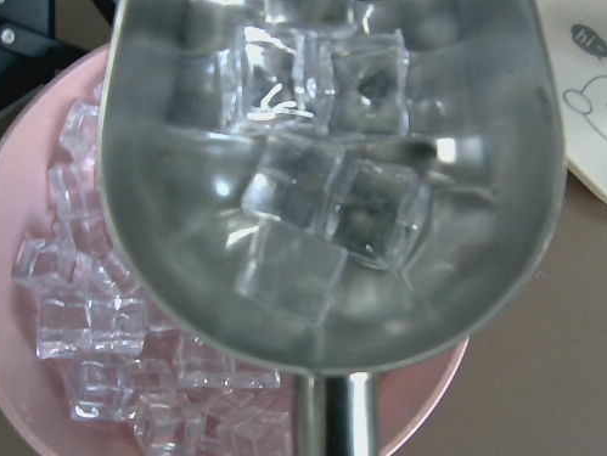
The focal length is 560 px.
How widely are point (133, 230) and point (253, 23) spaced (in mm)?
65

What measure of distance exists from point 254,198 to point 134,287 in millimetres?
125

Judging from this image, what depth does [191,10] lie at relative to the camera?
141mm

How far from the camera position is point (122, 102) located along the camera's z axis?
0.408 ft

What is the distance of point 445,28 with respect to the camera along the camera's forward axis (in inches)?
5.74

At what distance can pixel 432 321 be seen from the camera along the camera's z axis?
0.400ft

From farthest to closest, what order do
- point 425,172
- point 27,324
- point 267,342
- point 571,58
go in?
1. point 571,58
2. point 27,324
3. point 425,172
4. point 267,342

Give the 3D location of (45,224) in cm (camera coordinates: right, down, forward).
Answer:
(-11.1, -0.2, 23.8)

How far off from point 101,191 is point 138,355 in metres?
0.137

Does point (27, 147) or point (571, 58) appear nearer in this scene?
point (27, 147)

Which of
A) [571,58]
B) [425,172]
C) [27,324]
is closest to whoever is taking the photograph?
[425,172]

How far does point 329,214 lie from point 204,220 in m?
0.029

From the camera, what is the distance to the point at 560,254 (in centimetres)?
31.6

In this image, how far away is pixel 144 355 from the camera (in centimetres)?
23.7

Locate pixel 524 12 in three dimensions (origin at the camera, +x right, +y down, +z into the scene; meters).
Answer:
(0.053, -0.052, 0.139)

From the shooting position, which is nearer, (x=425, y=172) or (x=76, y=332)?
(x=425, y=172)

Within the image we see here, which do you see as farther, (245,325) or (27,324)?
(27,324)

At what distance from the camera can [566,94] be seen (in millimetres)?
342

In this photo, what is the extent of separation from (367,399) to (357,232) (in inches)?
1.69

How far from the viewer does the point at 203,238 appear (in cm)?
12.9

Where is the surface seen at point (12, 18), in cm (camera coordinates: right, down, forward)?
(-11.4, -8.2, 21.9)

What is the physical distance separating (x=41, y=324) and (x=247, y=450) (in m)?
0.096

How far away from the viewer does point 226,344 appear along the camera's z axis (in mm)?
113
